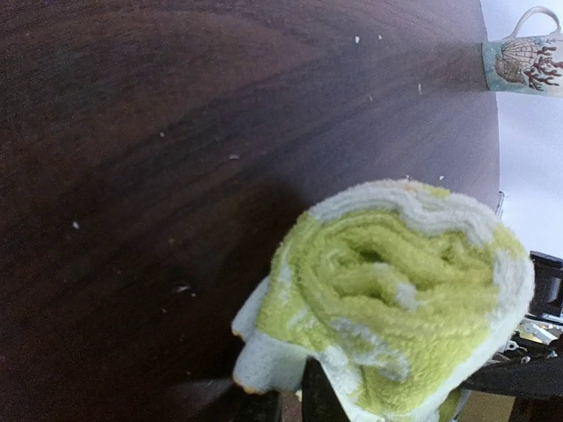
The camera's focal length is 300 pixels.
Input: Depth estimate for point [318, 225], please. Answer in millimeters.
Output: Roughly 85 millimetres
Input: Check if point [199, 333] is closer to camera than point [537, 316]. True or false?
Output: True
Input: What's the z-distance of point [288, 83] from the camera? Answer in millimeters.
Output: Roughly 83 millimetres
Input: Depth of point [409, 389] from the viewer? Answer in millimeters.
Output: Roughly 64 millimetres
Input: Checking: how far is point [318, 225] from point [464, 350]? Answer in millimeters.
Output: Roughly 54 millimetres
